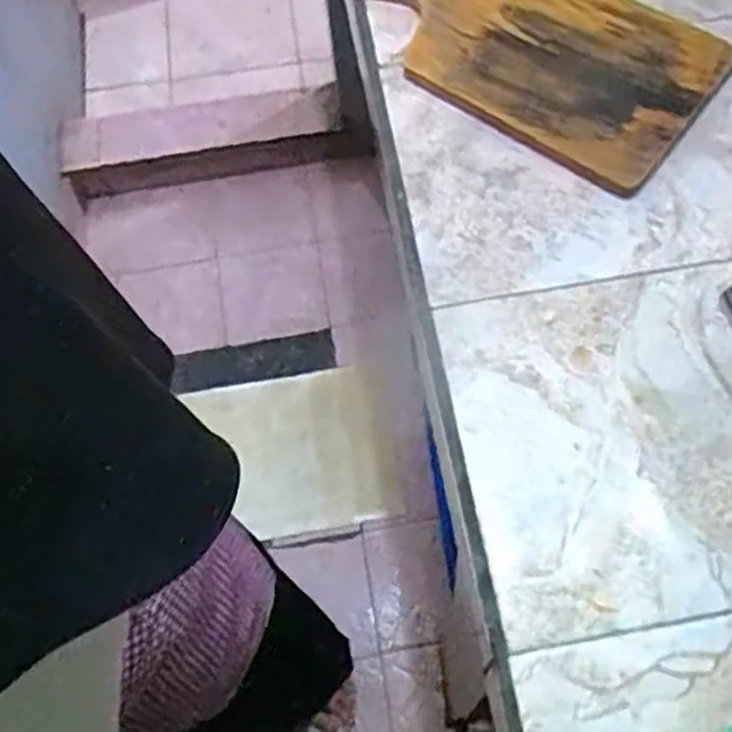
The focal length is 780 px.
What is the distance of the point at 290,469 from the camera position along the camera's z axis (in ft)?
4.770

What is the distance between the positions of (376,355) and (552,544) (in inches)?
39.48

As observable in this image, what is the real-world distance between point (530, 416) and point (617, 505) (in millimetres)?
83

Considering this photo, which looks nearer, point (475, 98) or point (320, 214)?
point (475, 98)

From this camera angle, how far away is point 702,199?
608 mm

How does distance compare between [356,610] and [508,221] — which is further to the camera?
[356,610]

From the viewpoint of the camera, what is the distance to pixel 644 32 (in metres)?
0.672

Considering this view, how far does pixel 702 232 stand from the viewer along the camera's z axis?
598mm

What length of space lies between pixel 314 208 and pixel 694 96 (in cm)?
108.2

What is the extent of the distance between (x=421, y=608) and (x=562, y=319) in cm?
81.9

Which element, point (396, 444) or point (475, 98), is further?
point (396, 444)

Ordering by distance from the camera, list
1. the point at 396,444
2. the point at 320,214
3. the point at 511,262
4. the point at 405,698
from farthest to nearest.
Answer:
the point at 320,214 → the point at 396,444 → the point at 405,698 → the point at 511,262

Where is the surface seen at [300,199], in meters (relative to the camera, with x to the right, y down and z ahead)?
(-0.136, -0.348, 1.670)

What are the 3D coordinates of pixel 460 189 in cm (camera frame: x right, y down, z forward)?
(7.6, -14.0, 62.7)

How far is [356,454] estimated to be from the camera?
4.657 ft

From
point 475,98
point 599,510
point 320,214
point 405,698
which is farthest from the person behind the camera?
point 320,214

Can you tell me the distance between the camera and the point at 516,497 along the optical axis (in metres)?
0.504

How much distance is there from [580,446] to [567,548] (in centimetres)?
7.0

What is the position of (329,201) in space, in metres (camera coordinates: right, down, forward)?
(-0.073, -0.340, 1.646)

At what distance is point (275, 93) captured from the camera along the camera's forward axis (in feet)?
6.277

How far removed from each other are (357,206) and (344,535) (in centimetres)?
68.1

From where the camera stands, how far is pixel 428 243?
2.015 feet

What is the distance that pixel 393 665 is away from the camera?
1.235 meters
